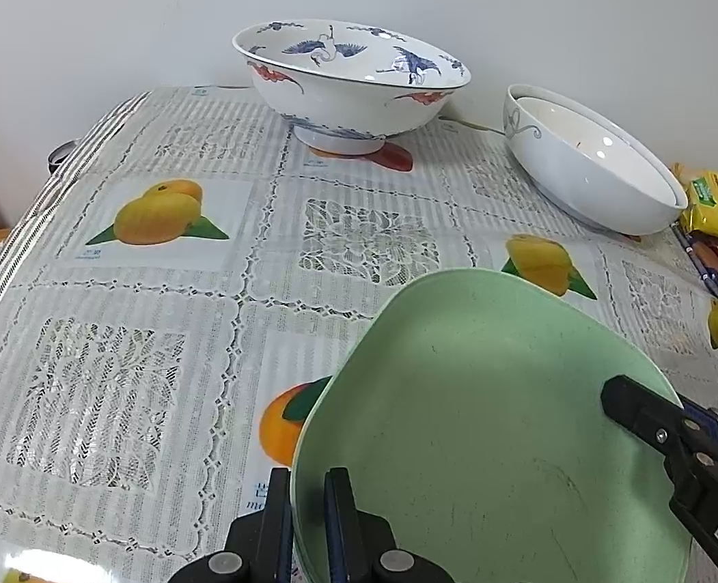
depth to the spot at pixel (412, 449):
14 cm.
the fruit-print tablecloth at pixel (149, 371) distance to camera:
17 cm.
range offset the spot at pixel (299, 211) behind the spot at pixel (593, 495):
12 cm.
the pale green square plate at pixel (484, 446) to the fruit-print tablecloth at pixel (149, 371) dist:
14 cm.
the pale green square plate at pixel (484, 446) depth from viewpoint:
14 cm.
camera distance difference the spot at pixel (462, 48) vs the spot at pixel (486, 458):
23 cm.
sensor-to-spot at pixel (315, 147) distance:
32 cm.
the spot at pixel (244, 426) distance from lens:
16 cm.
